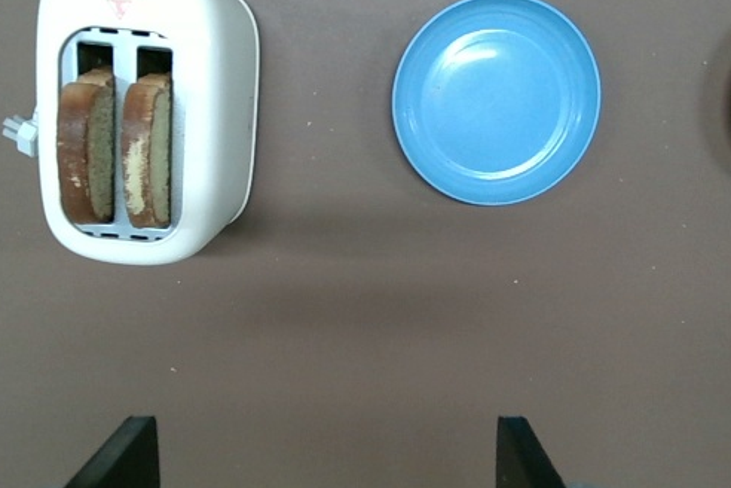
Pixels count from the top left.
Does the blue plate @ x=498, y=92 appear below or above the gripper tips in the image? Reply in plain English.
In the image, the blue plate @ x=498, y=92 is above the gripper tips.

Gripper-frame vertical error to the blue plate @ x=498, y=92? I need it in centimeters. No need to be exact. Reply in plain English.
The up/down offset of the blue plate @ x=498, y=92 from the tool axis, in gripper coordinates, is 14 cm up.

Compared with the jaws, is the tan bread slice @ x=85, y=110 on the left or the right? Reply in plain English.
To bring the tool in line with the tan bread slice @ x=85, y=110, nudge it left.

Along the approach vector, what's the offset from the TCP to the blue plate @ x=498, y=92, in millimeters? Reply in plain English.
The approach-axis offset between the TCP and the blue plate @ x=498, y=92 is 405 mm.

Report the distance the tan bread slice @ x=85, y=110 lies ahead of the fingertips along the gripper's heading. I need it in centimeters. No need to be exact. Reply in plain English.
Along the gripper's pointing direction, the tan bread slice @ x=85, y=110 lies ahead of the fingertips by 22 cm.

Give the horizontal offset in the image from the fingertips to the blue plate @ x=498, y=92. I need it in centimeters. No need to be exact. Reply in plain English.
The arm's lateral step to align the jaws with the blue plate @ x=498, y=92 is 14 cm to the right.

